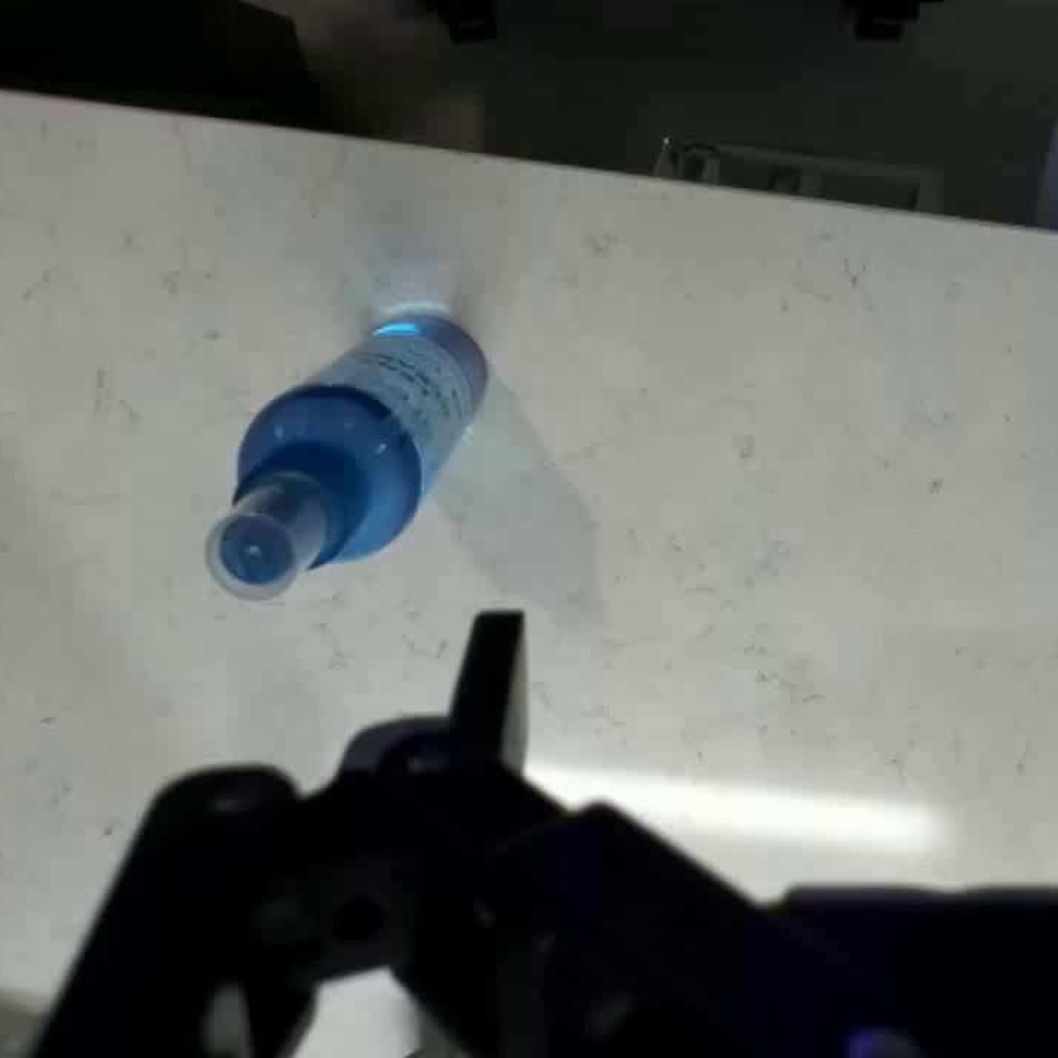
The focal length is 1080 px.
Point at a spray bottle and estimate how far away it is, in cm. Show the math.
Pixel: (368, 426)
Edge pixels: (292, 388), (401, 532)
Span in pixels = sqrt((401 - 292)^2 + (532 - 388)^2) = 181 px
True span: about 4.5 cm
Depth = focal length * true span / span in pixels = 1080 * 4.5 / 181 = 26.9 cm
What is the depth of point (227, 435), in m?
0.416
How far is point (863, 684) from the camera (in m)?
0.456
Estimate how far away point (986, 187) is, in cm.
135.2
